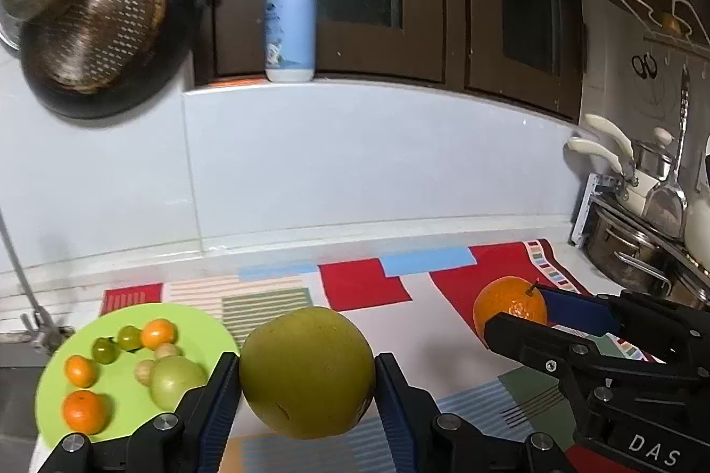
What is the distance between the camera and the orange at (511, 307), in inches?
5.2 inches
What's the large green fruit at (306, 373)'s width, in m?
0.047 metres
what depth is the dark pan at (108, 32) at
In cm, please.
21.0 centimetres
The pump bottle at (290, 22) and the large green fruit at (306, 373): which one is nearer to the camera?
The large green fruit
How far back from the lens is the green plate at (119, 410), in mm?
248 millimetres
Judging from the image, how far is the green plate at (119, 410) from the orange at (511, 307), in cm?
31.3 centimetres
